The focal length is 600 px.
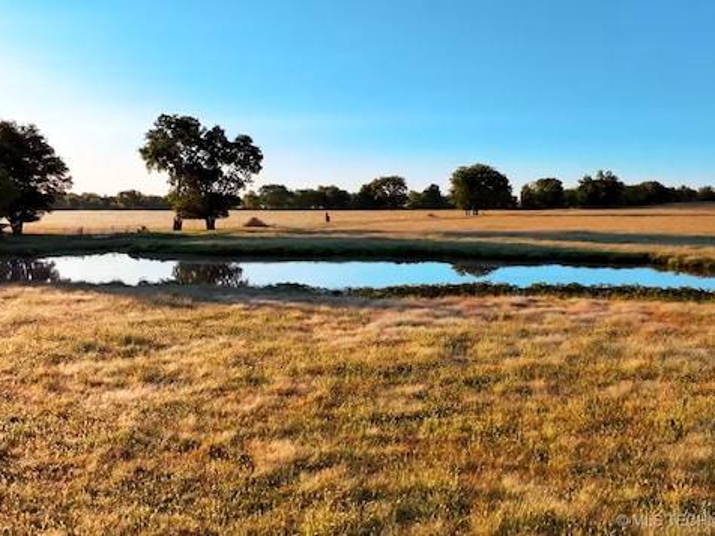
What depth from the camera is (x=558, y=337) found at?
633 inches

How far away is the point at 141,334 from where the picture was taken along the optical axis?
55.2 feet

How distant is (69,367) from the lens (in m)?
13.2

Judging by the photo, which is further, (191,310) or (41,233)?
(41,233)

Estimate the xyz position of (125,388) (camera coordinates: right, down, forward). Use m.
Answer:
(-4.53, 2.35, 11.80)

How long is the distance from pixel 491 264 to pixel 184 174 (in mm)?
49498

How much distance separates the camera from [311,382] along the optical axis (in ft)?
39.5

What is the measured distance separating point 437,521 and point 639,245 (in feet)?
147

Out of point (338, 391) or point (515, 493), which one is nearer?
point (515, 493)

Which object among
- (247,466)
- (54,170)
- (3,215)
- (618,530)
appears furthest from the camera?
(54,170)

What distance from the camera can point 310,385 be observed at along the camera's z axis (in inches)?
467

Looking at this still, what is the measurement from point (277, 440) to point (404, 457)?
77.2 inches

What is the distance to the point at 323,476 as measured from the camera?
25.4ft

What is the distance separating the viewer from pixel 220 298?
81.4 ft

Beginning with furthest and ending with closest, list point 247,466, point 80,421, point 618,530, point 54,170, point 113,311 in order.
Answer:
point 54,170 > point 113,311 > point 80,421 > point 247,466 > point 618,530

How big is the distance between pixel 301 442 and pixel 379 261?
35689 mm

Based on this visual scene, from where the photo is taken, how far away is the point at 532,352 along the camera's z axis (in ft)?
46.8

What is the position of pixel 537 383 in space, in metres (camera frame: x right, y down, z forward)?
(3.52, 2.27, 11.77)

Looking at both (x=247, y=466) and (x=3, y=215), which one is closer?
(x=247, y=466)

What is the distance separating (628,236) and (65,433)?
54442 mm

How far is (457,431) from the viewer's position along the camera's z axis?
936 cm

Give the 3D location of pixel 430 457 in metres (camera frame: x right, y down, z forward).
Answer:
(1.02, 2.65, 8.43)

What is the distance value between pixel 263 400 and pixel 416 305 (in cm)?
1240
